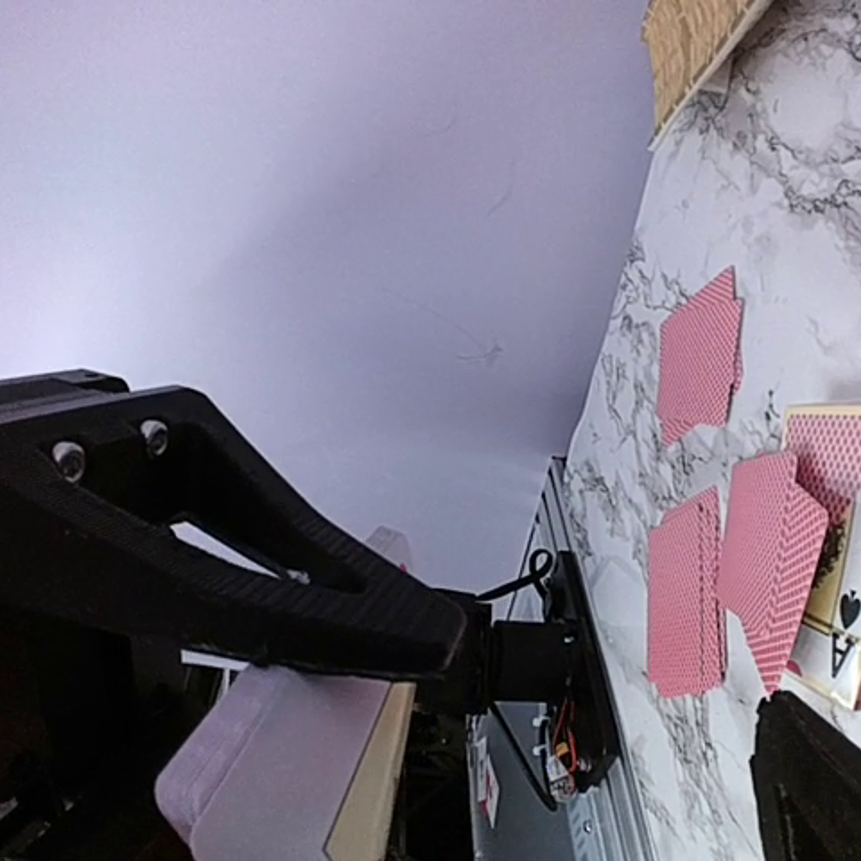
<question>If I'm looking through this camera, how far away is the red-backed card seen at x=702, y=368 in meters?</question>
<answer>About 0.320m</answer>
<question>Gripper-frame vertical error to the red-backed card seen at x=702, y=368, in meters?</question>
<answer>0.025m down</answer>
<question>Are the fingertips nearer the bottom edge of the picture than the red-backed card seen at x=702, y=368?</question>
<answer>Yes</answer>
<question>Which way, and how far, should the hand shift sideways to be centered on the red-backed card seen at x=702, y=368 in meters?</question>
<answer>0.097m right</answer>
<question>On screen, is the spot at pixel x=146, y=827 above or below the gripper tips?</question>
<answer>Below</answer>
